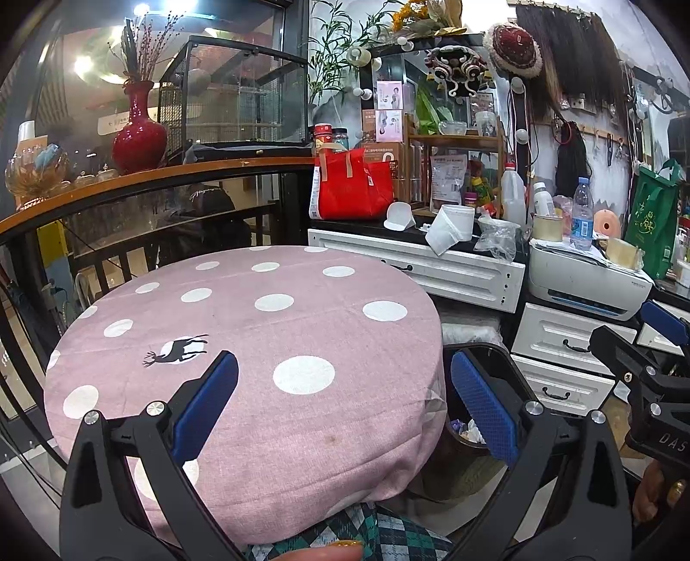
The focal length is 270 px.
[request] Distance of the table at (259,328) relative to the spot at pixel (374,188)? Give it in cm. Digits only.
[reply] 70.4
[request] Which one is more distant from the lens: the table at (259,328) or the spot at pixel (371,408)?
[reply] table at (259,328)
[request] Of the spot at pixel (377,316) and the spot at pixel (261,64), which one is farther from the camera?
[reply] spot at pixel (261,64)
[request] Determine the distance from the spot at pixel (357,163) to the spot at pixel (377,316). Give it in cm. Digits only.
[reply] 65.0
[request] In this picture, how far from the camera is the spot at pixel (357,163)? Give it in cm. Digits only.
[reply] 86.9
